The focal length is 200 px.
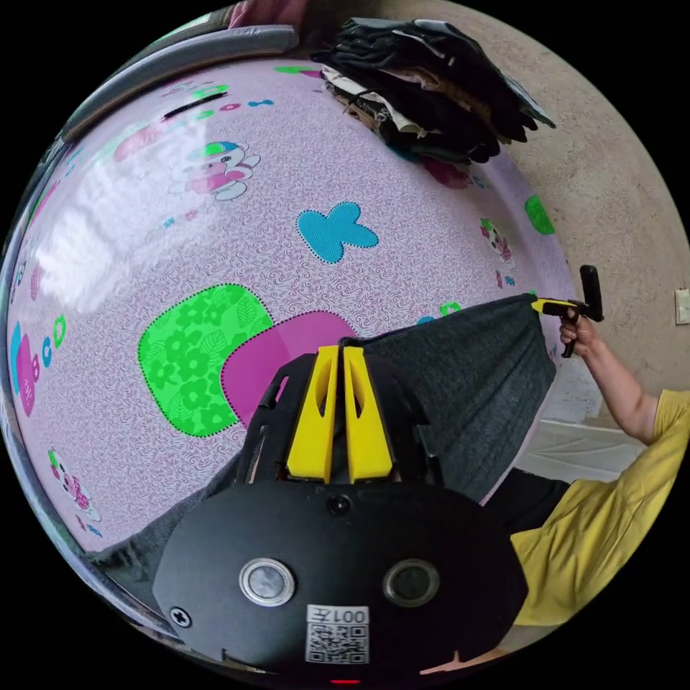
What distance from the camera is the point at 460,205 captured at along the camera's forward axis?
29.6 cm

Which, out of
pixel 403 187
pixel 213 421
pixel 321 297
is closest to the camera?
pixel 213 421

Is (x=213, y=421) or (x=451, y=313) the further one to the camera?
(x=451, y=313)

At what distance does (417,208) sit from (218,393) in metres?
0.350

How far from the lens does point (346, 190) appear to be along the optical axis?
0.703ft

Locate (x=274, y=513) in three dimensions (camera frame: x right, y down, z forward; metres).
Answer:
(-0.020, 0.044, 0.043)

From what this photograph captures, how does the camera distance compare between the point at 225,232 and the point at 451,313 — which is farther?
the point at 451,313

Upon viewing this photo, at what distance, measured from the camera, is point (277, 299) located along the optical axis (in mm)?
178

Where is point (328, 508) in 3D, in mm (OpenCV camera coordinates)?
(-5, 43, 46)

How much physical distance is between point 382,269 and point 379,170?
0.611 feet

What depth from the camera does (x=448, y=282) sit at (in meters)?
0.258

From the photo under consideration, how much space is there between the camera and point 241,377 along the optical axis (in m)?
0.162

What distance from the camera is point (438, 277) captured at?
0.251 metres

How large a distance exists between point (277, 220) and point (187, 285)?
0.375 feet

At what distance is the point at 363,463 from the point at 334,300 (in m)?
0.162

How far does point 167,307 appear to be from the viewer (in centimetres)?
14.2

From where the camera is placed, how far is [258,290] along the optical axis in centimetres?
17.3

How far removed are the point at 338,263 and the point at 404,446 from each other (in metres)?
0.188

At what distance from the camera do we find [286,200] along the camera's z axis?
0.187m

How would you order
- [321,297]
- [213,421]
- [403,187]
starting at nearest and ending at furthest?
1. [213,421]
2. [321,297]
3. [403,187]

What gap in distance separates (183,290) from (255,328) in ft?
0.276

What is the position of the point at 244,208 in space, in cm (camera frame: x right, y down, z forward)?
(-11.3, -15.7, 17.1)

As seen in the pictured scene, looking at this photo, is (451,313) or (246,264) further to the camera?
(451,313)
